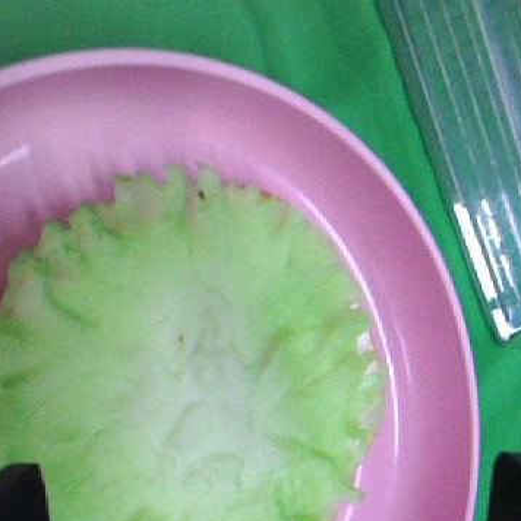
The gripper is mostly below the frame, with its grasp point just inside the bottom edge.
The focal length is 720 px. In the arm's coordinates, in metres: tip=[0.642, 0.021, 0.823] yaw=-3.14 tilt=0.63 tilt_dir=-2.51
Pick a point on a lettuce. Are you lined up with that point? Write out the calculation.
Lettuce: pixel (171, 454)
Going straight down, the gripper lands at: (122, 445)
Gap right in the picture: about 0.014 m
Gap up in the picture: about -0.003 m
Picture right, in the arm's axes = (cos(yaw), sin(yaw)) = (cos(-3.14), sin(-3.14)) = (-1.000, -0.002)
Picture up, in the arm's axes = (-sin(yaw), cos(yaw)) = (0.002, -1.000)
Move = gap right * picture right + gap up * picture up = 0.014 * (-1.000, -0.002) + (-0.003) * (0.002, -1.000) = (-0.014, 0.003) m
Target = tip + move = (0.642, 0.021) + (-0.014, 0.003) = (0.628, 0.024) m
Distance to move = sqrt((-0.014)^2 + 0.003^2) = 0.014 m
Lined up (within 0.02 m)? 0.014 < 0.02, so yes
